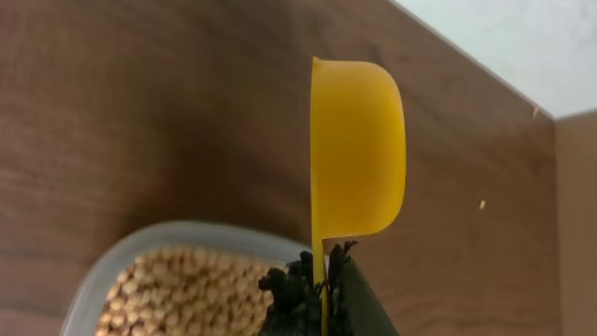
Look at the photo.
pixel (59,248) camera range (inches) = 9.1
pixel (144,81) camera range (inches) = 10.5
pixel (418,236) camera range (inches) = 15.8
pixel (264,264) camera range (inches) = 9.5
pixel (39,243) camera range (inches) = 8.9
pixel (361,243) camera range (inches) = 14.1
